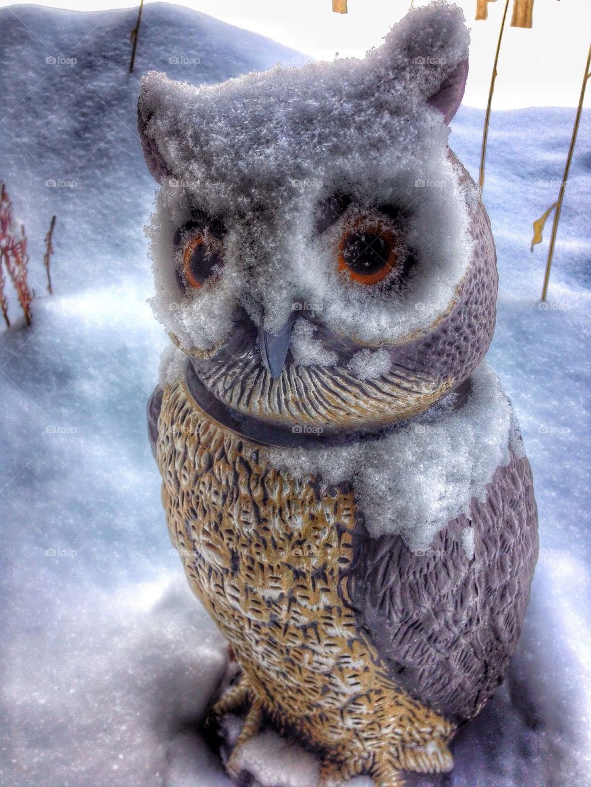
I'm checking: point x=165, y=50 further than 0.65 metres from the camera? True or false?
Answer:
true
Range to the dried plant twig at x=48, y=253? No need to be exact.
Answer:
roughly 0.91 metres
distance from camera to point x=189, y=117? No need to be exact.
Answer:
roughly 0.47 metres
Could you estimate how far point x=298, y=366 is from the camera? No need to be exact.
Answer:
roughly 0.47 metres
what depth is point x=343, y=654 at
No need to be exact.
Answer:
roughly 0.54 metres
Find the distance between the dried plant twig at x=48, y=253 and point x=343, y=654. No need to be exact.
Answer:
roughly 0.51 metres
